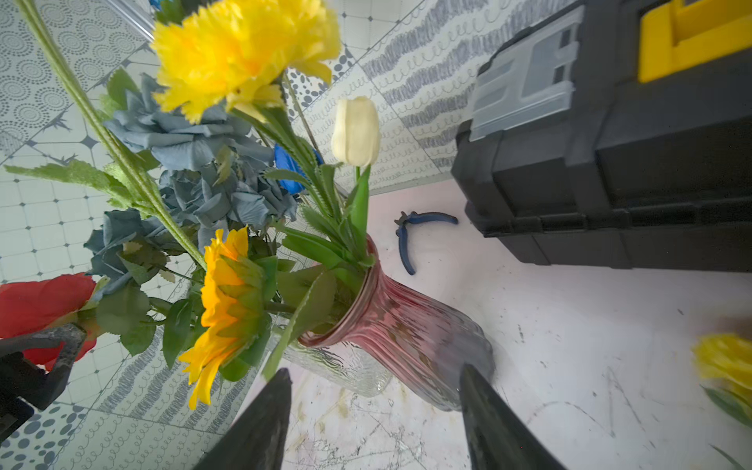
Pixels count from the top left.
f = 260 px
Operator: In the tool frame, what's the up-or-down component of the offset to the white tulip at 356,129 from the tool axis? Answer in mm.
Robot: 66 up
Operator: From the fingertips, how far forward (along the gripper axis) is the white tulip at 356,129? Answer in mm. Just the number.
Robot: 112
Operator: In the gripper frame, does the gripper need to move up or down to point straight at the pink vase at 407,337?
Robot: down
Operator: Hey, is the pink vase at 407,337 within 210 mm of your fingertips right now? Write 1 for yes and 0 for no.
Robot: 1
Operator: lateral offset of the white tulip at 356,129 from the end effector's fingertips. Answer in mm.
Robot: 11 to the left
